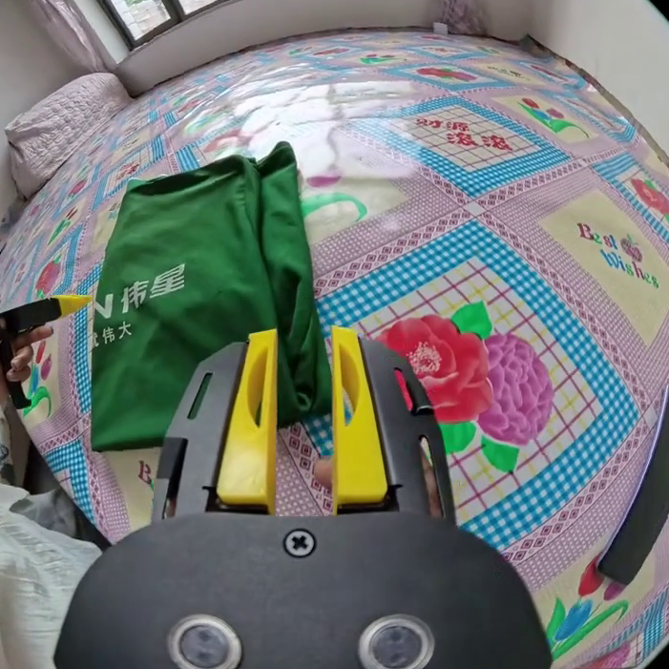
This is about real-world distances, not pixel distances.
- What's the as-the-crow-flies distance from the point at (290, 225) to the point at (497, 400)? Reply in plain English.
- Around 308mm, point to point.
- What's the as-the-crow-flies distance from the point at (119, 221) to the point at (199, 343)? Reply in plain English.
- Around 386mm, point to point.
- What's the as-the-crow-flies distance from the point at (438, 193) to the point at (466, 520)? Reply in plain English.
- Around 400mm, point to point.
